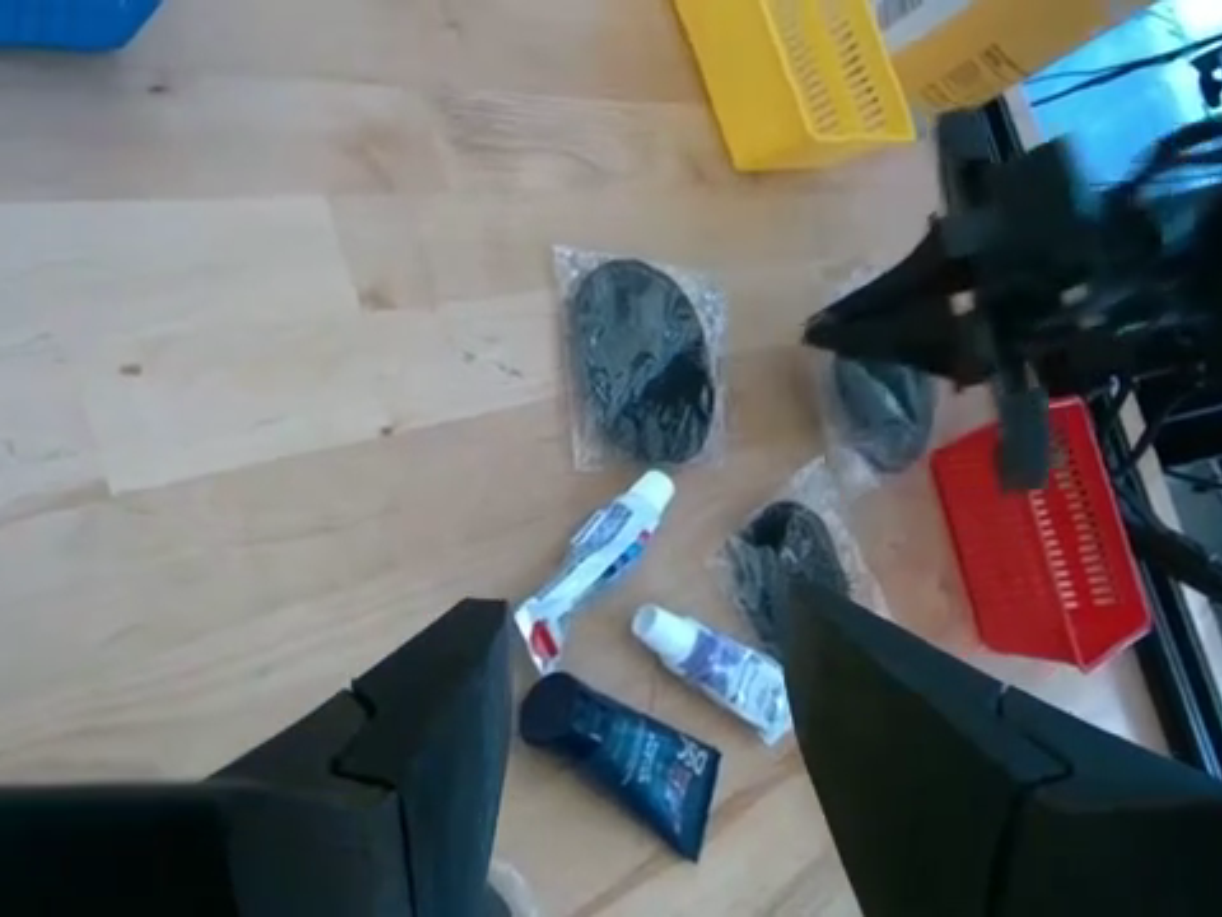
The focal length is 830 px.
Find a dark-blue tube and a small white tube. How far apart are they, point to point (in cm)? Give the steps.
Dark-blue tube: pixel (637, 755), depth ≈ 30.4 cm
Small white tube: pixel (721, 666), depth ≈ 34.2 cm
Difference in the image plane ≈ 4.5 cm
Depth difference = 34.2 - 30.4 = 3.8 cm
Straight-line distance = sqrt(difference in the image plane^2 + depth difference^2) = sqrt(4.5^2 + 3.8^2) = 5.9 cm
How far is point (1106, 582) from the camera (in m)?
0.52
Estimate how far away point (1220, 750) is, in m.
0.63
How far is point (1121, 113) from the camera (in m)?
1.04
